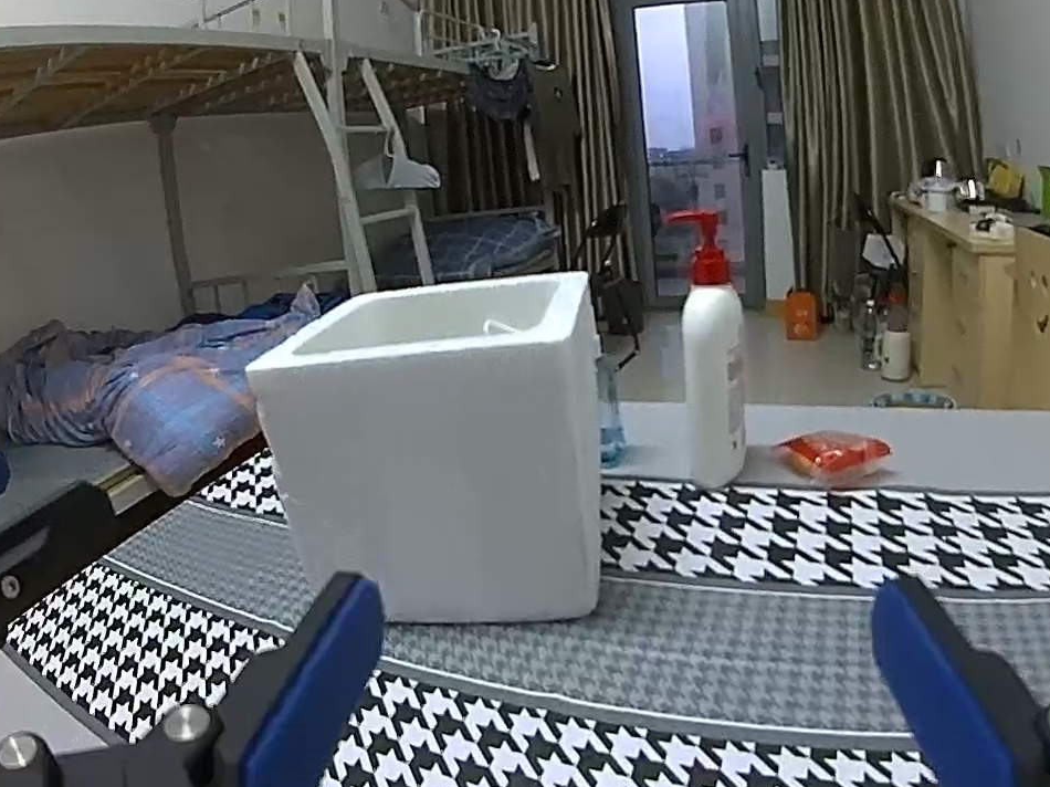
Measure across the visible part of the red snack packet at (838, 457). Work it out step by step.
True size: about 8.3 cm
Edge pixels: (780, 457), (888, 457)
Size in pixels = 888 - 780 = 108 px
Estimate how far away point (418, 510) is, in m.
0.331
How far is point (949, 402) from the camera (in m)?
1.778
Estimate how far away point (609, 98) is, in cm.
374.0
